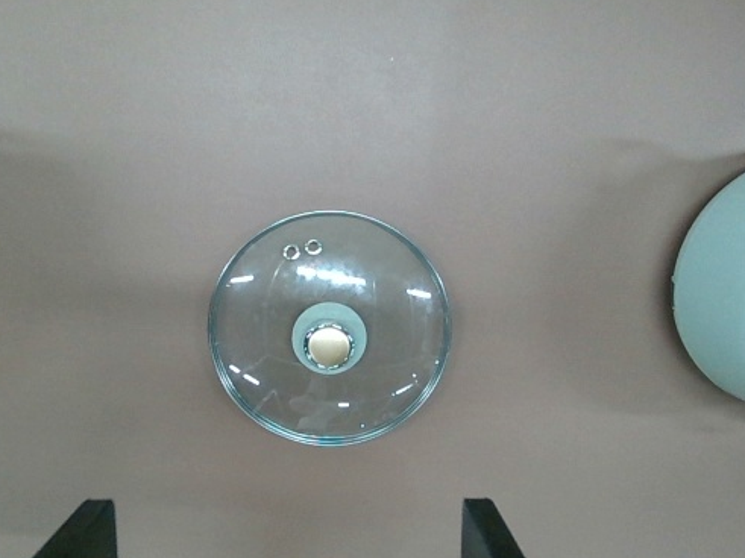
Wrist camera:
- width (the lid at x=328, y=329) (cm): 24
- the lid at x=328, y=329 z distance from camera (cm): 51
